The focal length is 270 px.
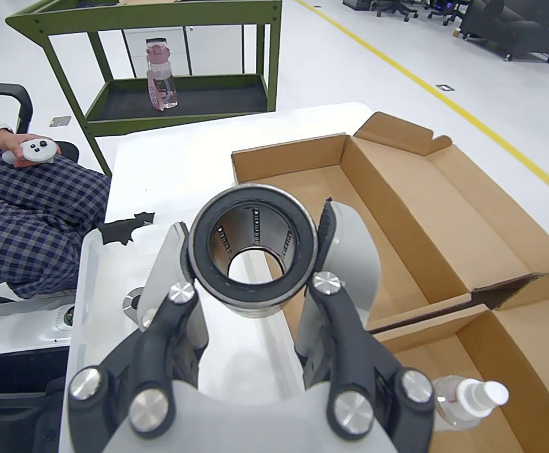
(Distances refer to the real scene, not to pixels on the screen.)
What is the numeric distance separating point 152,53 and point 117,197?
0.691 m

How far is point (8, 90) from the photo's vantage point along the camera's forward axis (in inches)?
26.29

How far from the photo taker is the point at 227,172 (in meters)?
0.515

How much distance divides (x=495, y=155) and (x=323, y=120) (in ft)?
4.900

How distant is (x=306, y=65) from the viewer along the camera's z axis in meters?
2.249

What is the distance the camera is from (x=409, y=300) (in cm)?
35.7

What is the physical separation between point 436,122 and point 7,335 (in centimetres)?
222.1

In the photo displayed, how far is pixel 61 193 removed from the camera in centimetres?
59.3

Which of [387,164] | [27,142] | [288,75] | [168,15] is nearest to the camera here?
[387,164]

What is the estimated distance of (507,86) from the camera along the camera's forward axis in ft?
6.906

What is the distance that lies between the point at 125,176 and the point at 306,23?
3425 mm

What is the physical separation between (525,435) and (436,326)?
142 millimetres

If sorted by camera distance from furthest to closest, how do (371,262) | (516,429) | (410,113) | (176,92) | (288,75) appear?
(288,75) > (410,113) > (176,92) > (516,429) > (371,262)

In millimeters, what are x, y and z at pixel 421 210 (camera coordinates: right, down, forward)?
(201, -22, 377)

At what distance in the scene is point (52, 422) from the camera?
0.508 metres

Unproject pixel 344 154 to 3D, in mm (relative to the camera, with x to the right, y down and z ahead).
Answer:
(125, -132, 499)

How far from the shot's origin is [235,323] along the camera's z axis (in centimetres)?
34.3

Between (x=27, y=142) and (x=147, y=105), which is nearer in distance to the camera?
(x=27, y=142)

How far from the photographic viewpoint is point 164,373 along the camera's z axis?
0.214 feet

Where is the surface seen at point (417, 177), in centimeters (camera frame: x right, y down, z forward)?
(23.8, -8.2, 45.7)

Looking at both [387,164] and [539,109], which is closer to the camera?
[387,164]

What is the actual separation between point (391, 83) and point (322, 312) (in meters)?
2.471

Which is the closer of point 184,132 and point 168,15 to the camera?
point 184,132
